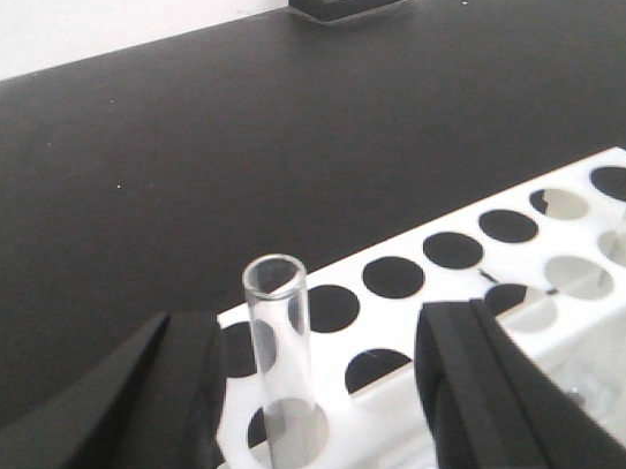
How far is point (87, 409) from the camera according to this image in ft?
0.266

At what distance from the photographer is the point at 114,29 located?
0.643m

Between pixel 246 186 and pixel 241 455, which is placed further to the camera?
pixel 246 186

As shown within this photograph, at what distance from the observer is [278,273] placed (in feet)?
0.478

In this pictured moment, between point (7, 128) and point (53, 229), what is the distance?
18.2 centimetres

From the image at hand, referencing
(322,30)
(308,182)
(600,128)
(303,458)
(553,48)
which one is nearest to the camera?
(303,458)

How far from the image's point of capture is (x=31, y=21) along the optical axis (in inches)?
23.34

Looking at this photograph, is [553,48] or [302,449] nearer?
[302,449]

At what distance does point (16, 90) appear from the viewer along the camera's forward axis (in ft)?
1.921

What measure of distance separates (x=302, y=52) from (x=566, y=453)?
598mm

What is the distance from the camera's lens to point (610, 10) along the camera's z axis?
0.658 metres

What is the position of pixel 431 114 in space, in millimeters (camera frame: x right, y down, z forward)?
(105, -106, 496)

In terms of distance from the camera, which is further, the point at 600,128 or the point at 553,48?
the point at 553,48

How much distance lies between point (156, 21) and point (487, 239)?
1.864ft

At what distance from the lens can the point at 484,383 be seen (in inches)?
3.52

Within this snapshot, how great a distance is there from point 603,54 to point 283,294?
1.841 feet

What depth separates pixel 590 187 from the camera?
0.247m

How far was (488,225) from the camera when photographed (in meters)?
0.234

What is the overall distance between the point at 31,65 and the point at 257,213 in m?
0.383

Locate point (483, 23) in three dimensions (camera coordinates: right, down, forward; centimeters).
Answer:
(20.1, -24.8, 65.7)

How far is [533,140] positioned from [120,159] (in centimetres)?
33.6

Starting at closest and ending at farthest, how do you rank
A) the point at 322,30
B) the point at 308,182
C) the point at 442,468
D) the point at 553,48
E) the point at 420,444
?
the point at 442,468
the point at 420,444
the point at 308,182
the point at 553,48
the point at 322,30

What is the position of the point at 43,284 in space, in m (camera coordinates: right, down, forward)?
(-0.167, 0.030, 0.359)
